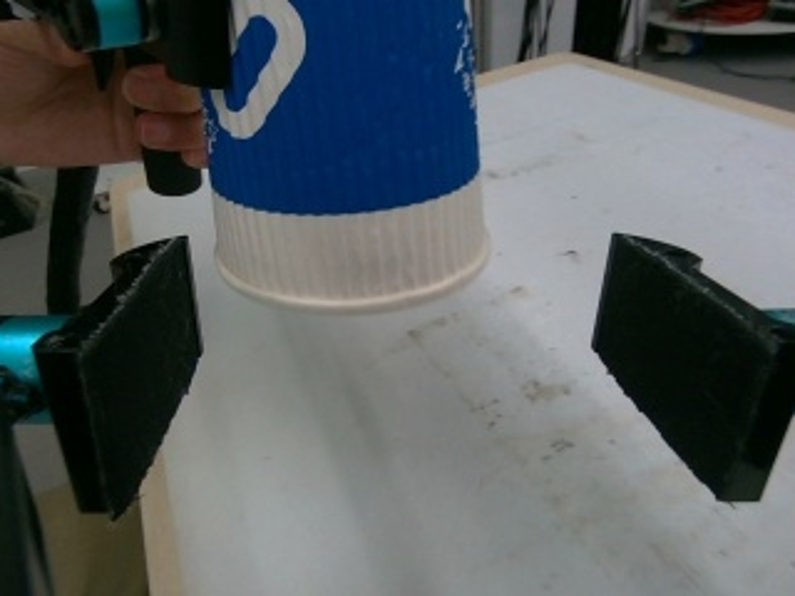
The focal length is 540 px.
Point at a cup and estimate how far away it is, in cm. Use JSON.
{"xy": [341, 115], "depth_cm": 10.6}
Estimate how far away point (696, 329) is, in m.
0.083
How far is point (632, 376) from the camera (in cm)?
9.9
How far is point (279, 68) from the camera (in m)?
0.106
